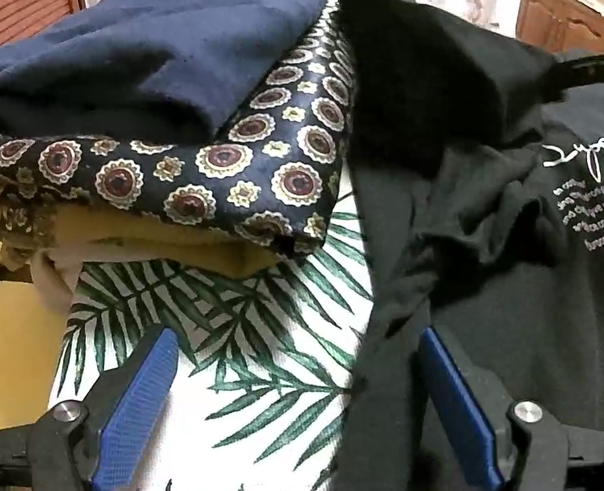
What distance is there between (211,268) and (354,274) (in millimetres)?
58

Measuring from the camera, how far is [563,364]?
0.411 ft

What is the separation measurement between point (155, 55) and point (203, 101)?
2.3cm

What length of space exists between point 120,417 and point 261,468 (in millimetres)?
54

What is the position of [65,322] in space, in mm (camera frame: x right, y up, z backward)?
(-145, -48, -214)

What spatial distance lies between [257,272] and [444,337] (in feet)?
0.278

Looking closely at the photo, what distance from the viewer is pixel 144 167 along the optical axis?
0.112 metres

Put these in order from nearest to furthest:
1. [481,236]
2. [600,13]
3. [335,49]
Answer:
[481,236] < [335,49] < [600,13]

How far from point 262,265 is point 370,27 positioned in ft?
0.485

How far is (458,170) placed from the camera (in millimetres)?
191

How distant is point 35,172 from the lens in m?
0.110

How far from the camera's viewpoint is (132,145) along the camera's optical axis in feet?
0.376

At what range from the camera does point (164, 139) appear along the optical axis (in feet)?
0.393

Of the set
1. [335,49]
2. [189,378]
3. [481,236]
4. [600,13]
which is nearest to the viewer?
[189,378]

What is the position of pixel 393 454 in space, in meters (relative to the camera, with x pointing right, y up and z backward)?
(0.027, -0.062, -0.106)

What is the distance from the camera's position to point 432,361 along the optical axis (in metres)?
0.104

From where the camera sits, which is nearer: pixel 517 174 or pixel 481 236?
pixel 481 236

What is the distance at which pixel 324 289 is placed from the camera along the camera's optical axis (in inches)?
6.30

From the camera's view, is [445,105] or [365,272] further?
[445,105]

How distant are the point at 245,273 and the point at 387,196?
0.268 feet

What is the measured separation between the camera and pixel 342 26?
0.696 ft

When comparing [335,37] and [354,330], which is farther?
[335,37]

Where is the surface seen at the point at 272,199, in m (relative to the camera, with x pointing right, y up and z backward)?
(-0.009, 0.013, -0.115)
